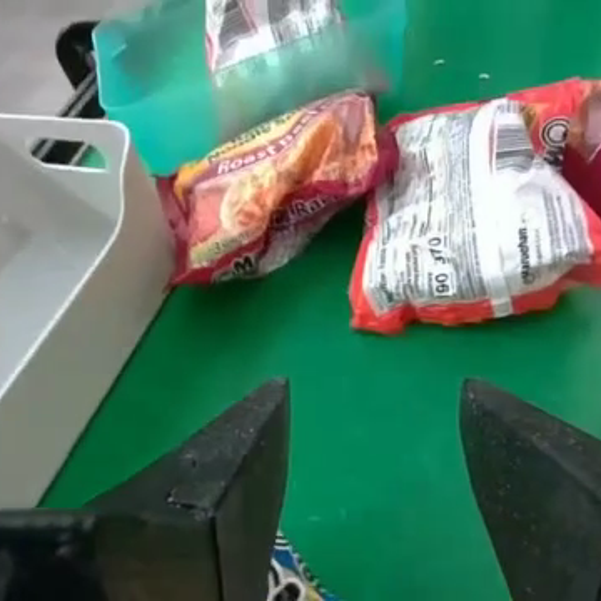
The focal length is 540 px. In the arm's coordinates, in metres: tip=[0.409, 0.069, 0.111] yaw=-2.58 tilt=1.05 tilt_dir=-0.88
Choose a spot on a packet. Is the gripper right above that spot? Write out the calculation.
Packet: pixel (249, 199)
Going straight down, the gripper lands at: (421, 552)
Gap right in the image ≈ -0.061 m
Gap up in the image ≈ 0.146 m
Image right, in the arm's axes = (cos(yaw), sin(yaw)) = (cos(-2.58), sin(-2.58)) = (-0.846, -0.533)
Image up, in the arm's axes = (-sin(yaw), cos(yaw)) = (0.533, -0.846)
Move = gap right × image right + gap up × image up = -0.061 × (-0.846, -0.533) + 0.146 × (0.533, -0.846) = (0.129, -0.091) m
Goal = tip + move = (0.409, 0.069) + (0.129, -0.091) = (0.538, -0.022) m
Distance to move = √(0.129² + (-0.091)²) = 0.158 m
Lined up (within 0.02 m)? 0.158 ≥ 0.02, so no
